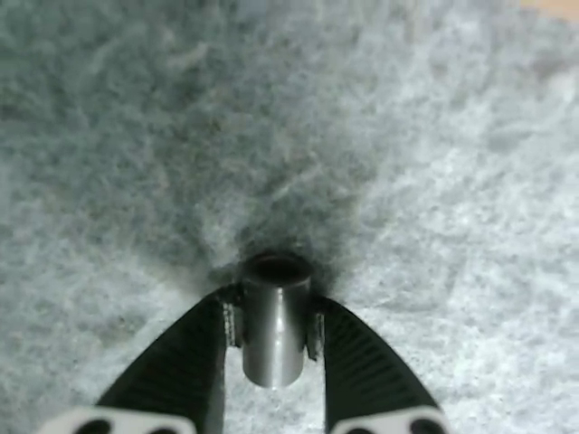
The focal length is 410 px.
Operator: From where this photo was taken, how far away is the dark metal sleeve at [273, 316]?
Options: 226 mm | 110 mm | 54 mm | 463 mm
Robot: 110 mm
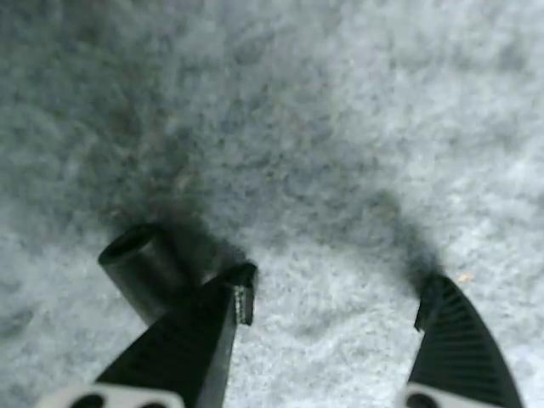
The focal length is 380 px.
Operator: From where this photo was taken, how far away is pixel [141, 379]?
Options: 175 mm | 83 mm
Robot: 83 mm
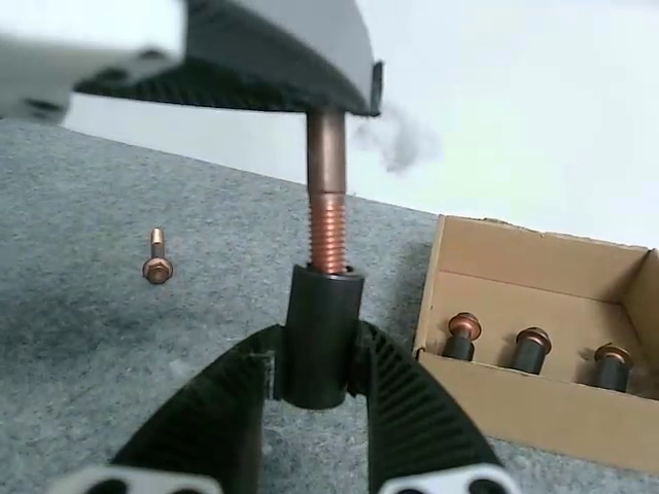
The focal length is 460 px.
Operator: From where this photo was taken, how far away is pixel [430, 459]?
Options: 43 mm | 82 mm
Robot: 82 mm
